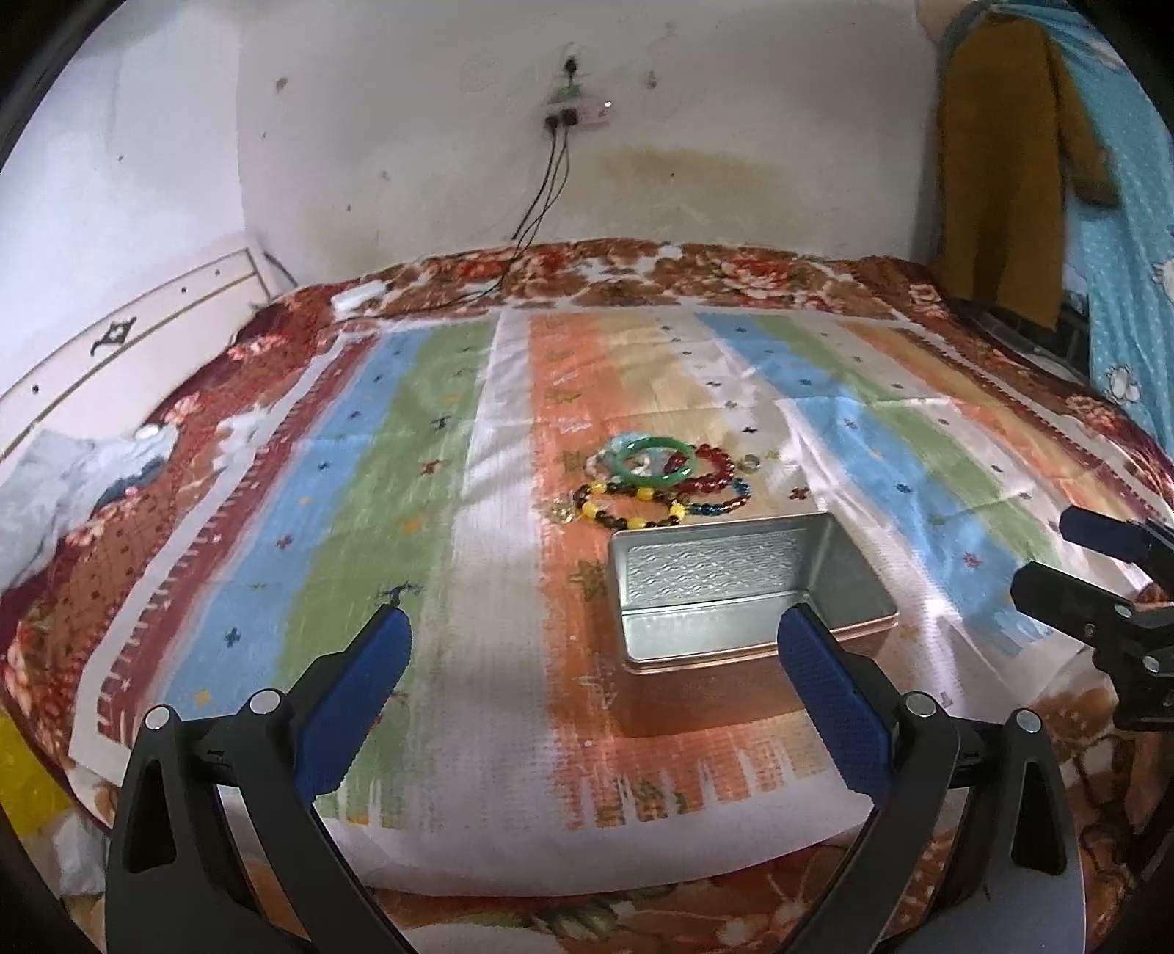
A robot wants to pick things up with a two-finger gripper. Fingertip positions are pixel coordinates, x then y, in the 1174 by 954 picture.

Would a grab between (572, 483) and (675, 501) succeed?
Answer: No

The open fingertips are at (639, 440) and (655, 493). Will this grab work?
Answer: Yes

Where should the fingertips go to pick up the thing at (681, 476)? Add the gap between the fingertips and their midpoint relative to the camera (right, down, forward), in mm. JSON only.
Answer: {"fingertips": [[606, 459], [704, 467]], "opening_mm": 90, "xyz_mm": [55, -19, 407]}

